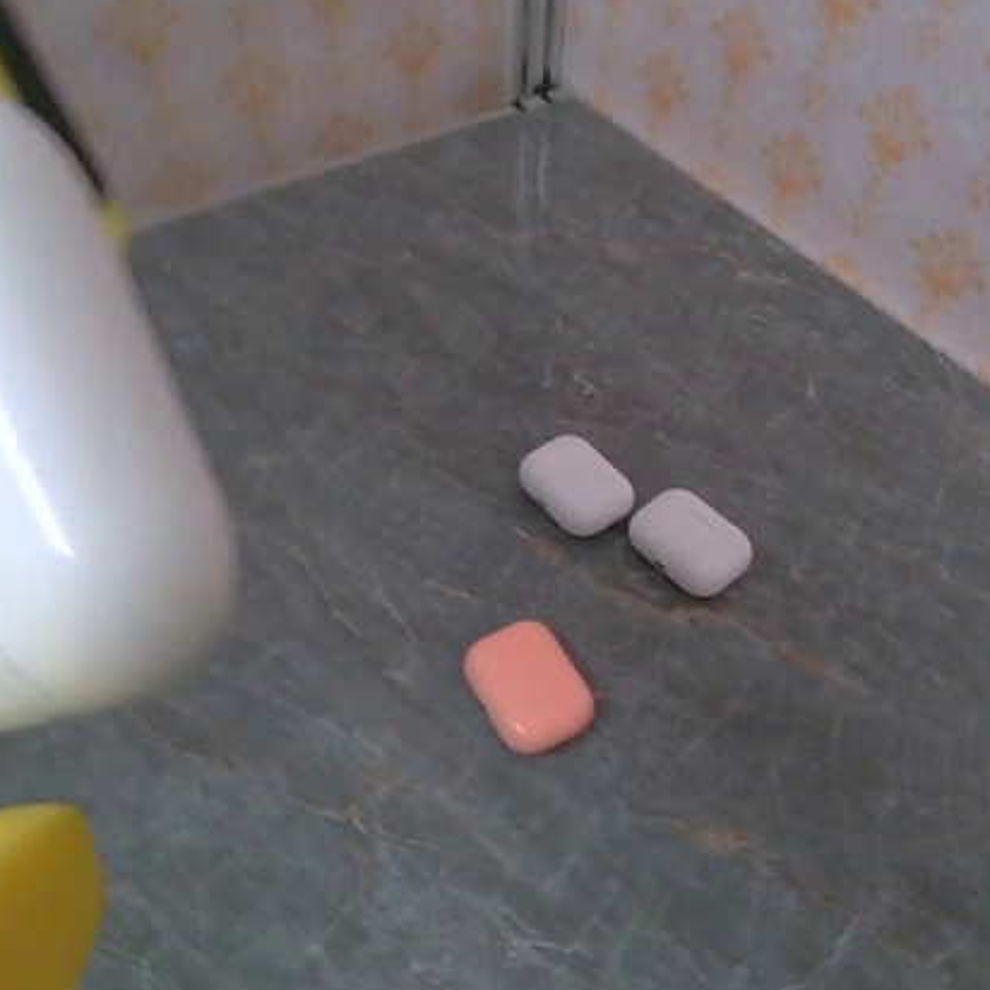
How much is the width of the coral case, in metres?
around 0.043 metres
